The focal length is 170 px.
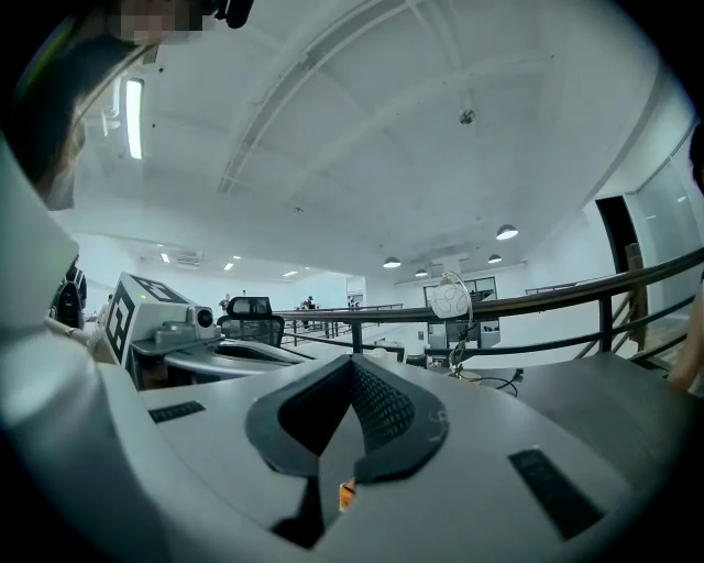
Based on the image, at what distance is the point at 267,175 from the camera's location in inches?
102.92

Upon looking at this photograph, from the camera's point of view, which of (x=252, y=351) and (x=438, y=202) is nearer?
(x=252, y=351)

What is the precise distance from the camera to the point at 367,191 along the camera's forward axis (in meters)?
3.225

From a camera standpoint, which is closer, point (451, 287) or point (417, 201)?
point (451, 287)

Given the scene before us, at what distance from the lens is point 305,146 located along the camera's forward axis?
2.222 m

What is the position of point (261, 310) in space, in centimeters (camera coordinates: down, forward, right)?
(25.2, 118.6, -70.9)

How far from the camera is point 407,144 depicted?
2.208 metres

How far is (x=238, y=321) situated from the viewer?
1095 millimetres

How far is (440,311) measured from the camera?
518 millimetres

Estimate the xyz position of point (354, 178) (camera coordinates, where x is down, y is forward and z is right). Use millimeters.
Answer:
(-1905, 2910, 39)

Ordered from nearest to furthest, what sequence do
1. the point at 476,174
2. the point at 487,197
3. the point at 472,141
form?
the point at 472,141 → the point at 476,174 → the point at 487,197

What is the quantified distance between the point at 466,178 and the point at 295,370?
406.8 cm

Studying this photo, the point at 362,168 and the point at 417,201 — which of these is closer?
the point at 362,168

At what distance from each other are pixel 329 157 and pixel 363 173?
0.686 meters

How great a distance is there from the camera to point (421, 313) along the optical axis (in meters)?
0.809

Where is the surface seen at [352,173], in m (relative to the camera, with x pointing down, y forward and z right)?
(-1.942, 2.782, -0.003)

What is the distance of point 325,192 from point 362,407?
3.654 metres

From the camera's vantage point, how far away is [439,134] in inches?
77.26

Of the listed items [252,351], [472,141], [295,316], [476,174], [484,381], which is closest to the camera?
[252,351]

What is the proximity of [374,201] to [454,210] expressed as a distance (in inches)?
80.94

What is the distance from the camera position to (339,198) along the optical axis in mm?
3362

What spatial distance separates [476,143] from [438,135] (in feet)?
2.417

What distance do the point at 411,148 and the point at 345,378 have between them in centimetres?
326.6
